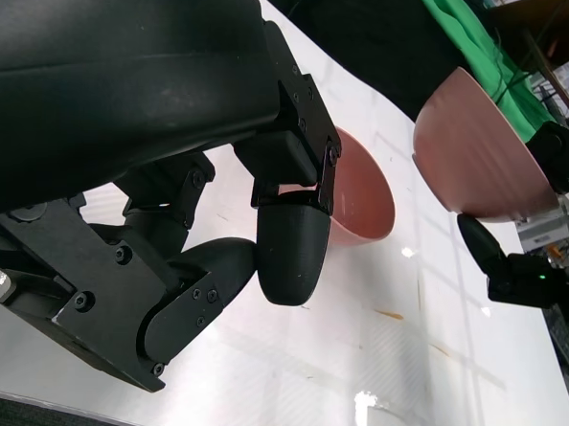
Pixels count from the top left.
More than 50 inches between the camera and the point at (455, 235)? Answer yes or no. no
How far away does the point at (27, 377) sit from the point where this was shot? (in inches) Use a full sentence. The point at (27, 377) lies at roughly 7.0 inches from the camera.
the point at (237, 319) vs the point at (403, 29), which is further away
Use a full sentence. Comparing the point at (237, 319) with the point at (403, 29), the object at greater depth is the point at (403, 29).
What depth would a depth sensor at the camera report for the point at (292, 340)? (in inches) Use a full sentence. The distance between the lens and the point at (292, 340) is 11.3 inches.
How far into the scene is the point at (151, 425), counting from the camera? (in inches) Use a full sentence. Looking through the camera, the point at (151, 425) is about 8.0 inches away.
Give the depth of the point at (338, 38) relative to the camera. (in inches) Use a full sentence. The range from the camera to the point at (338, 38) is 30.9 inches.
